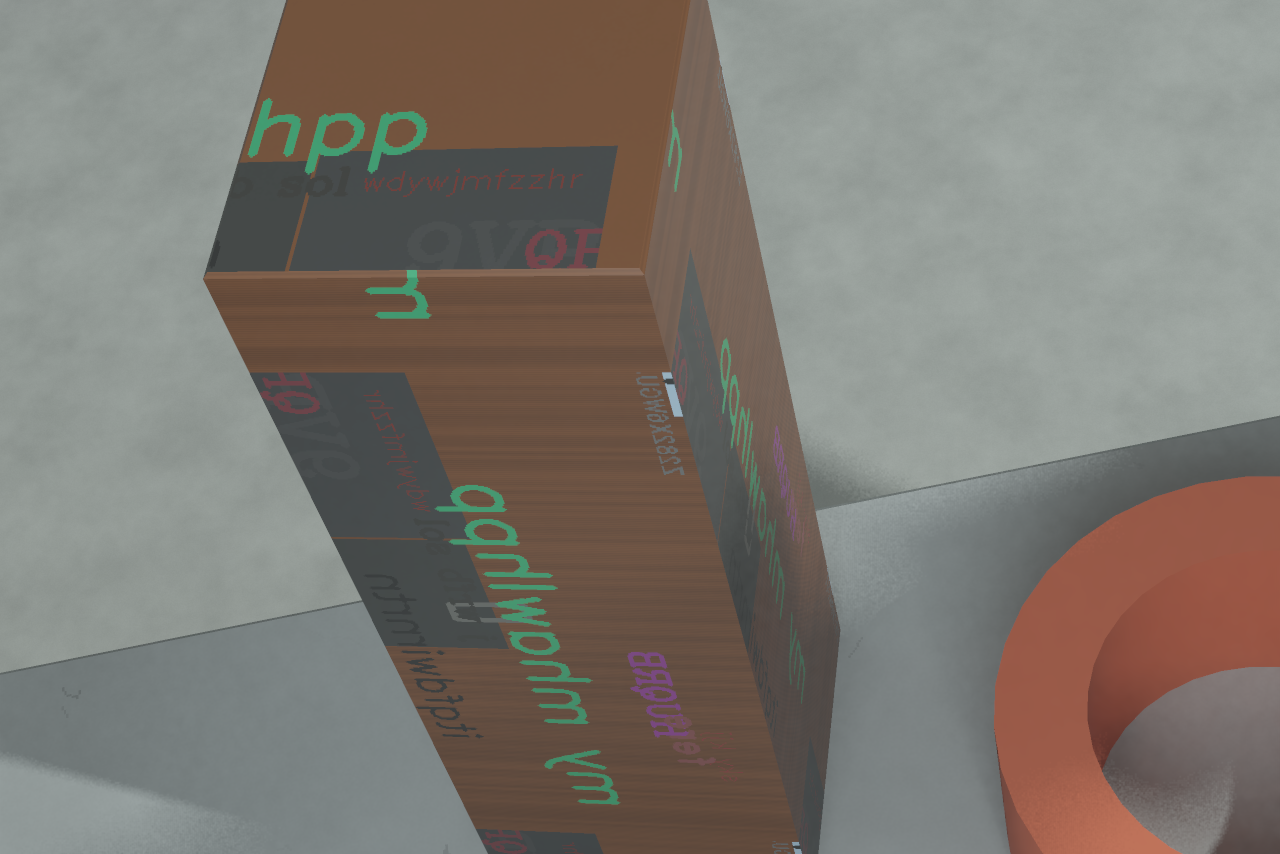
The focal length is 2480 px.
The surface at (1260, 262) vs the surface at (677, 112), which is nearer the lens?
=> The surface at (677, 112)
The surface at (1084, 587) vs the surface at (1089, 442), which is nearer the lens?
=> The surface at (1084, 587)
The surface at (416, 547) vs the surface at (1013, 644), which is nearer the lens?
=> The surface at (416, 547)
Estimate the camera's range to the surface at (1043, 782). I need it in cm.
=> 49.6 cm
Work out how far the surface at (1084, 587) is from the surface at (1089, 442). I need it in cm.
=> 104.1 cm
